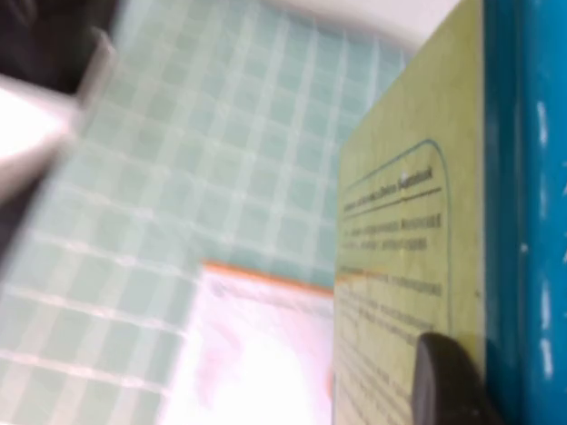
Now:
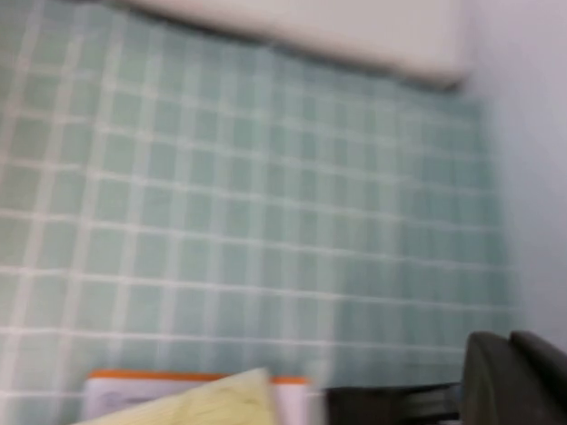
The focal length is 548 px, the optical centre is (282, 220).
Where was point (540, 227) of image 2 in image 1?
out of view
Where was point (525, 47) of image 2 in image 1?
out of view
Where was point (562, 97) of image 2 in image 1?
out of view
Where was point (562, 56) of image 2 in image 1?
out of view
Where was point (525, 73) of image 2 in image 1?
out of view
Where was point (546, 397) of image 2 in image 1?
on the gripper
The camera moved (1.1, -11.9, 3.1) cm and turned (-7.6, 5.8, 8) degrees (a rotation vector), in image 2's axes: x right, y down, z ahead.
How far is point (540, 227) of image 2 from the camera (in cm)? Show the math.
Same point in image 1: out of view, so can't triangulate
Depth by eye ≈ 63.2 cm
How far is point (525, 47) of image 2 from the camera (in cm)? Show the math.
Same point in image 1: out of view, so can't triangulate
Depth by eye ≈ 68.9 cm
